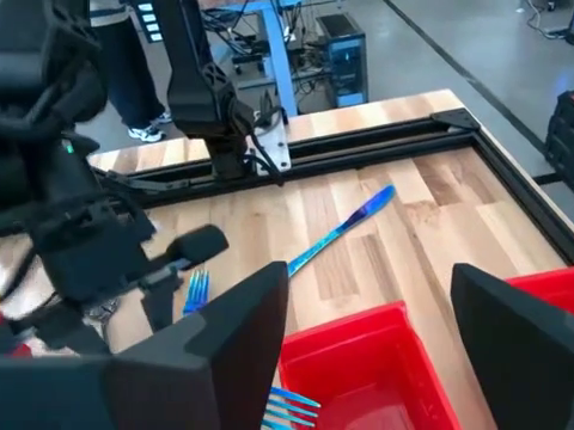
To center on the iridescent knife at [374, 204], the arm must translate right.
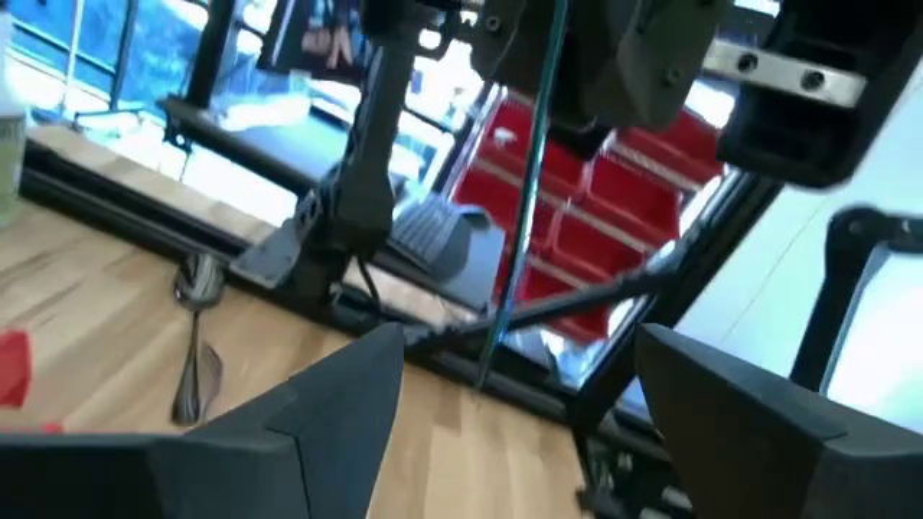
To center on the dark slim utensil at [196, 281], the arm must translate left.
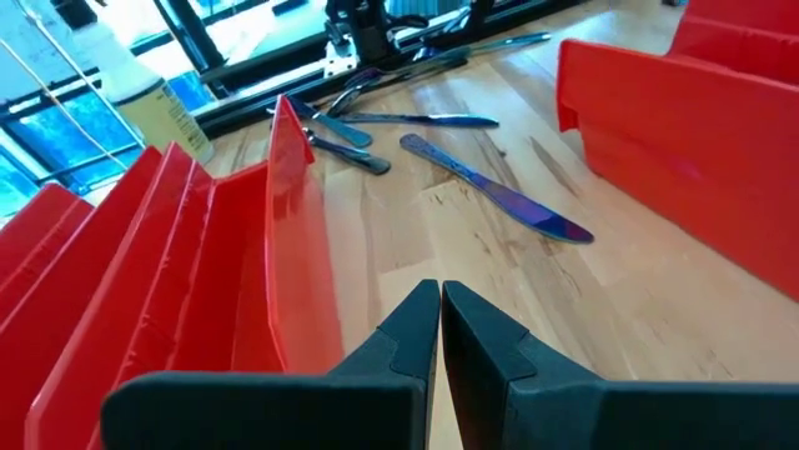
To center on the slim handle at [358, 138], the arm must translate left.
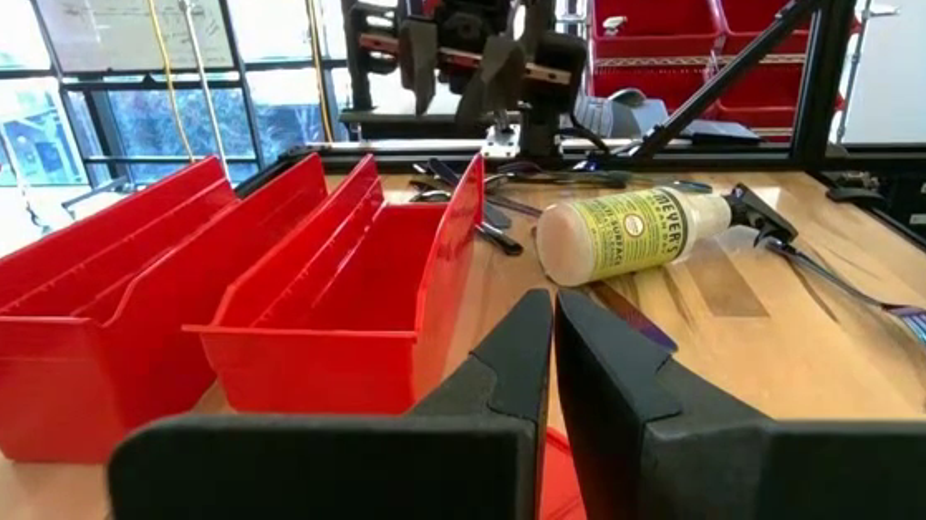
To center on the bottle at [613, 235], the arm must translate right.
